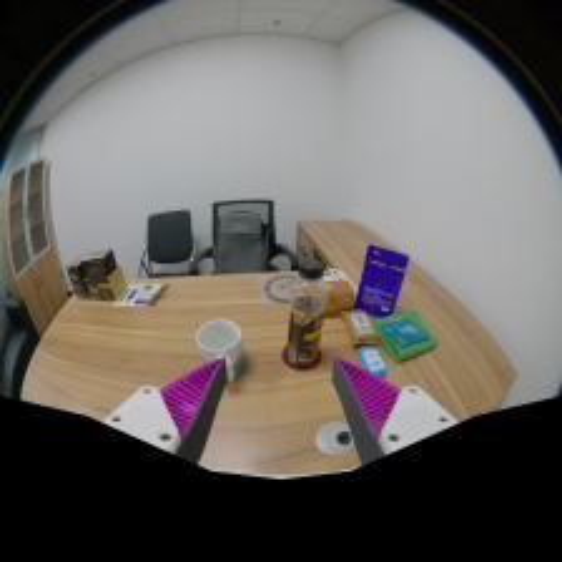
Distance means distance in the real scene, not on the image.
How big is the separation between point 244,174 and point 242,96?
2.327ft

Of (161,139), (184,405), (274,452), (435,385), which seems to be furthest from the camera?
(161,139)

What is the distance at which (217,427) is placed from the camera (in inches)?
12.18

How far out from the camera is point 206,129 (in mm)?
1353

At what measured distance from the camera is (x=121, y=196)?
1454 mm

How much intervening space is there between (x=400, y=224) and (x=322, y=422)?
43.61 inches

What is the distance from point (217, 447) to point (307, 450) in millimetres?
152

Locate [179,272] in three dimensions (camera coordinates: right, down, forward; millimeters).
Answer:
(-876, -64, 1722)

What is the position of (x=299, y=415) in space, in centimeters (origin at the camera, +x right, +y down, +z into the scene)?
(3.2, 24.8, 34.5)

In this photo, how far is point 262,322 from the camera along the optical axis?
1.885ft

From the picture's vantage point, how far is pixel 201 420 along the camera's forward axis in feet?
0.275

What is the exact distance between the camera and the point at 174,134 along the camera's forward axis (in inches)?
51.72

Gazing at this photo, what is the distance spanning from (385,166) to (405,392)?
139.1 centimetres

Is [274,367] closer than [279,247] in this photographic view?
Yes

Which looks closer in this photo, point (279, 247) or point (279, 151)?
point (279, 247)

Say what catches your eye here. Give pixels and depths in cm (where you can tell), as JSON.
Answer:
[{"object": "white cup", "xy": [222, 347]}, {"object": "wooden desk", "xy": [126, 352], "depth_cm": 43.0}]

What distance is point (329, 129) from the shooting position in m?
1.487

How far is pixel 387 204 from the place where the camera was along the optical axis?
1.164m
